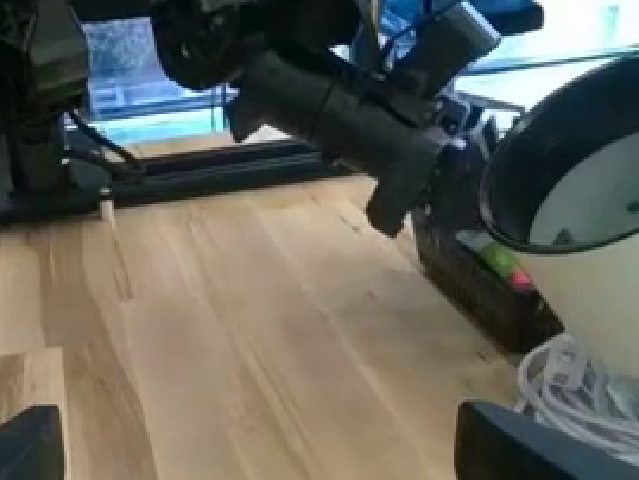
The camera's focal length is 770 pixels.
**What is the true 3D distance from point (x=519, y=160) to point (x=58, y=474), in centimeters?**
Approx. 31.4 cm

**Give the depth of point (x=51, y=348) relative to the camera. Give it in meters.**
Approx. 0.488 m

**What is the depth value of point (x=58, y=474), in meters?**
Approx. 0.093 m

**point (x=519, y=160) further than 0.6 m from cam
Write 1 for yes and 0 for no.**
0

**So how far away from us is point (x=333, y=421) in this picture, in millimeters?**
Approx. 428 mm

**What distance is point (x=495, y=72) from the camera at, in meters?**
Approx. 4.003 m

